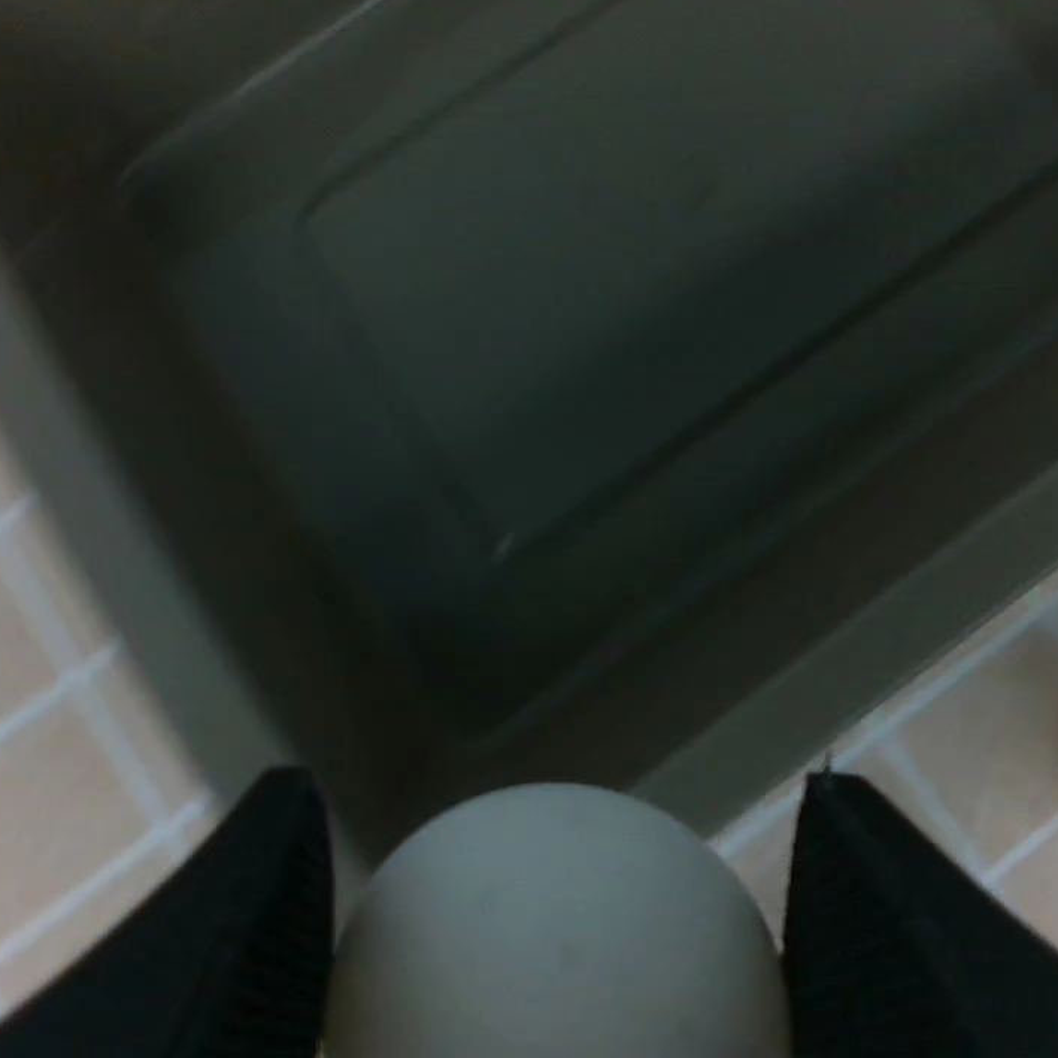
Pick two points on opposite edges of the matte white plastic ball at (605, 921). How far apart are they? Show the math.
Real size ≈ 3.2 cm
Edges: (348, 921), (763, 921)
Size in the image = 763 − 348 = 415 px
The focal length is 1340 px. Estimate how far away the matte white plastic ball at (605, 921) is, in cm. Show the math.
Distance = focal length × real size / size in the image = 1340 × 3.2 / 415 = 10.3 cm
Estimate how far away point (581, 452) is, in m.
0.309
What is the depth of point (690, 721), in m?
0.225
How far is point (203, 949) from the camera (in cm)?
8.5
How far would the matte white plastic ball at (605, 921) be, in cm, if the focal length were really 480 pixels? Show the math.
Distance = focal length × real size / size in the image = 480 × 3.2 / 415 = 3.7 cm
